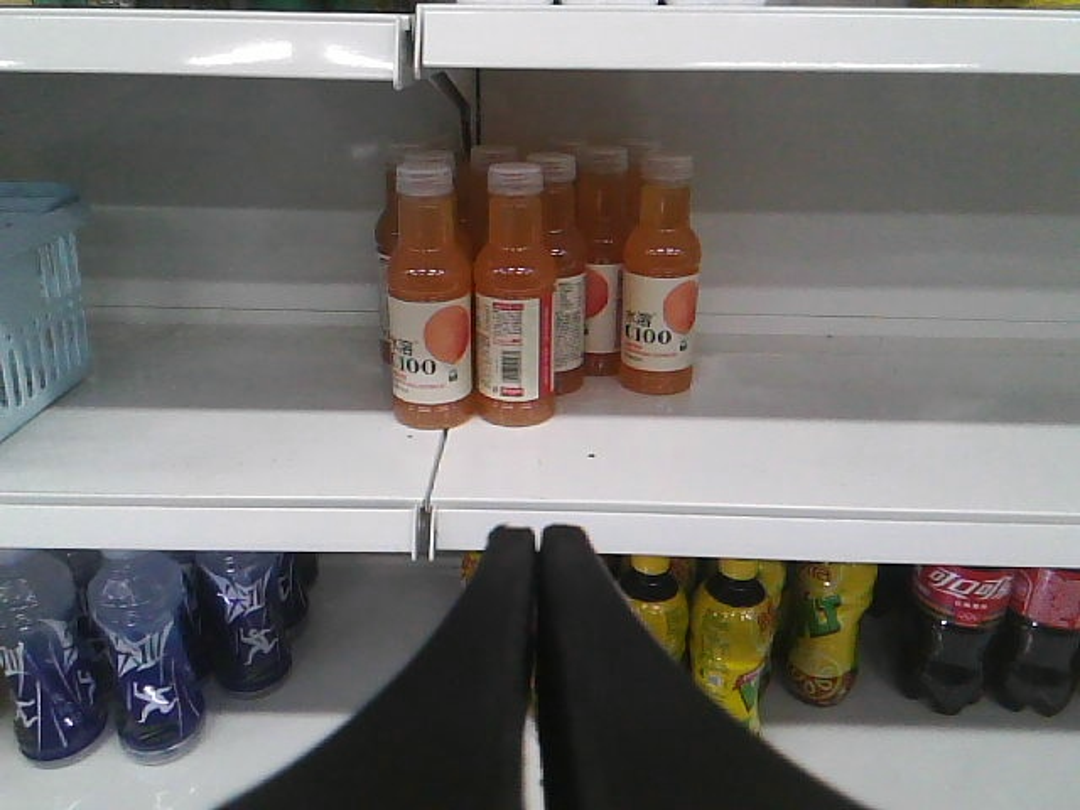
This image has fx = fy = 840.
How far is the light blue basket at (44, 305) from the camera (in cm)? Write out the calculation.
Real size ~ 18.0 cm
Edge pixels: (44, 184), (44, 407)
Size in the image = 407 - 184 = 223 px
Distance = focal length * real size / size in the image = 840 * 18.0 / 223 = 67.8 cm
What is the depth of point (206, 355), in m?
0.782
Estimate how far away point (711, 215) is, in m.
0.823
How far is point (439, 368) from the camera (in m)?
0.629
